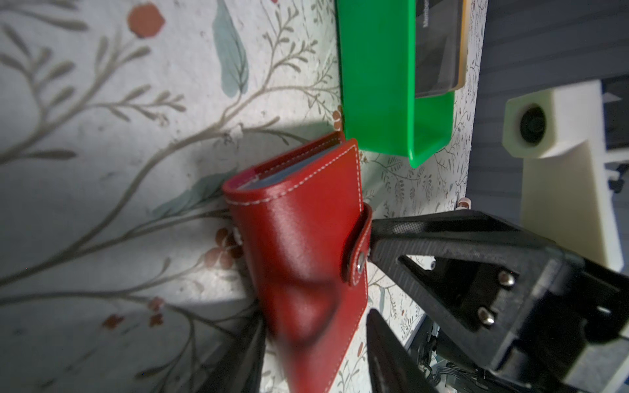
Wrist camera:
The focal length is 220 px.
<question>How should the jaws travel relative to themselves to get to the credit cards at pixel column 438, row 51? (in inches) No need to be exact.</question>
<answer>3 inches to the right, 4 inches up and 3 inches forward.</answer>
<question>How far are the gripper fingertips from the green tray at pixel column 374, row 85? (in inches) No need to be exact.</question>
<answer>4 inches.</answer>
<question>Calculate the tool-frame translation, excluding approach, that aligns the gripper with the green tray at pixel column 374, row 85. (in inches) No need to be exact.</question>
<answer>1 inch to the right and 3 inches up.</answer>
